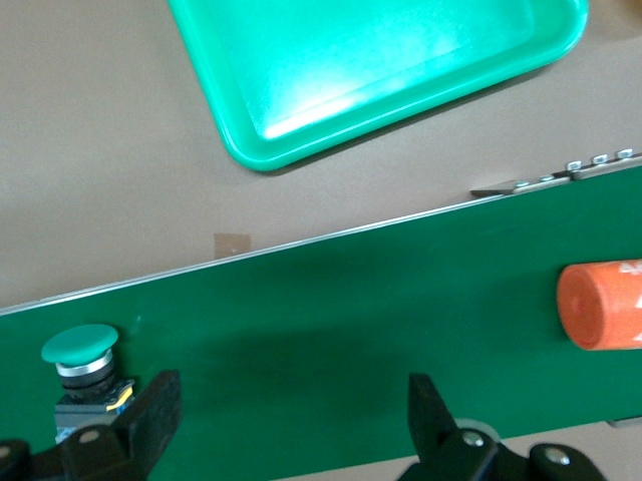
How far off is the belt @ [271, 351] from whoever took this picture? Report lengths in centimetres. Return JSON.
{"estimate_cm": 24.1}
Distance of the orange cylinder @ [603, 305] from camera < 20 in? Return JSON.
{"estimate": true}
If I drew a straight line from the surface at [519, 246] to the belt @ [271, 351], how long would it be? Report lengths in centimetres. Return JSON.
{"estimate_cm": 16.1}
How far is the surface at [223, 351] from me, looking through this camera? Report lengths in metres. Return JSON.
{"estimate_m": 0.243}
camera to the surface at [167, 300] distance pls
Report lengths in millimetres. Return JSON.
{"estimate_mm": 241}
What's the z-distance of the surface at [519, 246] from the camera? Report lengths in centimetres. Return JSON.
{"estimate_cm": 22.4}
